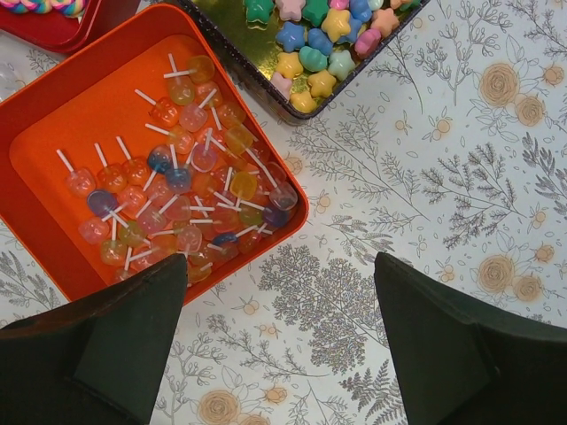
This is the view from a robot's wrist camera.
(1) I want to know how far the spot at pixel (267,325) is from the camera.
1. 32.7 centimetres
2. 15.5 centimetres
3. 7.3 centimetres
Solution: 1
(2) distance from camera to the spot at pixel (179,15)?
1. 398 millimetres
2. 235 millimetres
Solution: 2
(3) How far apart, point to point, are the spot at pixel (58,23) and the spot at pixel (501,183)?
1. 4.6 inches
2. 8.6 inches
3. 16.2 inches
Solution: 3
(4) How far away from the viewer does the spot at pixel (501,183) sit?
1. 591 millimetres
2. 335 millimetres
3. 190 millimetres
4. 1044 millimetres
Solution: 2
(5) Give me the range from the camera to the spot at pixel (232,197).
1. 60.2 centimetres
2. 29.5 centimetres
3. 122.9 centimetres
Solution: 2
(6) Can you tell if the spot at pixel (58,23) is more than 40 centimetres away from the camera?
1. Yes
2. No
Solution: 2
